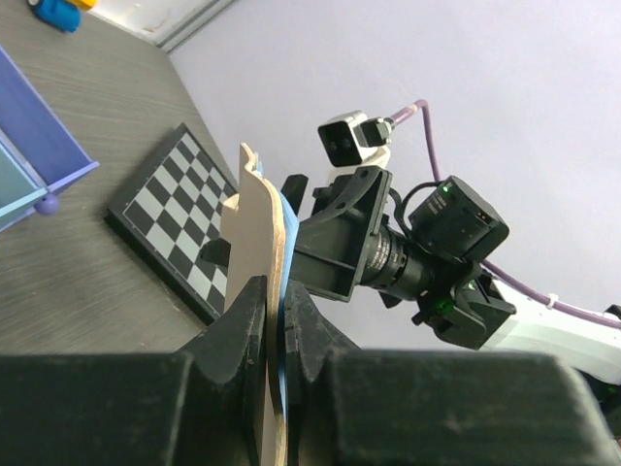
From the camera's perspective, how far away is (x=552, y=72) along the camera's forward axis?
2.417ft

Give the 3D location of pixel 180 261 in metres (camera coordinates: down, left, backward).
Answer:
(0.034, 0.156, -0.492)

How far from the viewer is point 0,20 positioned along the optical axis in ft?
1.429

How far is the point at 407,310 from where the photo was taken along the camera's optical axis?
83.8 cm

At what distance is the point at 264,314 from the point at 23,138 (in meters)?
0.345

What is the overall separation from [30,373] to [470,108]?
0.829 metres

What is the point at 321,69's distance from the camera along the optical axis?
2.633ft

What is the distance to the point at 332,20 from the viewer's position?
788 mm

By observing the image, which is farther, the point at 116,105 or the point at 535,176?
the point at 535,176

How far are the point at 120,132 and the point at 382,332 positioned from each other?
0.606m

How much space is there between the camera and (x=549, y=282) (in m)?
0.782

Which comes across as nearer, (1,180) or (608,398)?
(1,180)

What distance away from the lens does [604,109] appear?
73.0 cm

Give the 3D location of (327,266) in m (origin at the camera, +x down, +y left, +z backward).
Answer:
(0.023, -0.011, -0.290)

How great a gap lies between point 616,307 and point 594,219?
1.007 feet

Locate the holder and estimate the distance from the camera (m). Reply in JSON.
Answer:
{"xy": [261, 218], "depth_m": 0.138}

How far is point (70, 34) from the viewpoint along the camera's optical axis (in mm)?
547

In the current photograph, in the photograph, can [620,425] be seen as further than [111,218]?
Yes
